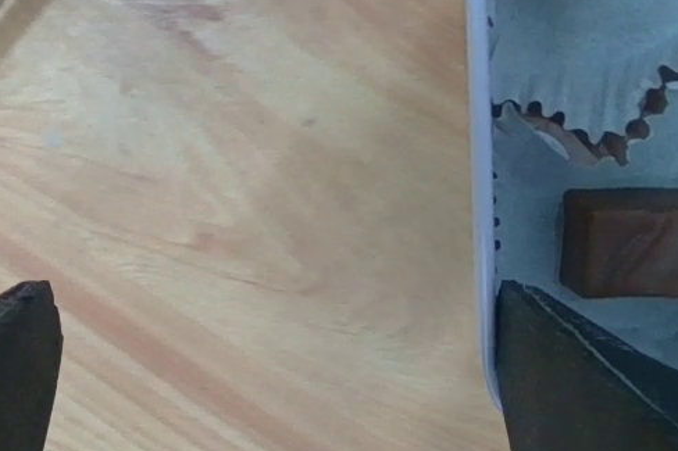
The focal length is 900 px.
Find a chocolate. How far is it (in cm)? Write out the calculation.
Location: (659, 242)
Edge pixels: (660, 297), (662, 189)
Span in the image = √((662 − 660)² + (297 − 189)²) = 108 px
Physical span ≈ 2.1 cm
Depth = focal length × physical span / span in the image = 900 × 2.1 / 108 = 17.5 cm
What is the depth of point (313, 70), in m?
0.197
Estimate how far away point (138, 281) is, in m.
0.221
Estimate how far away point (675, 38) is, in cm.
16.9
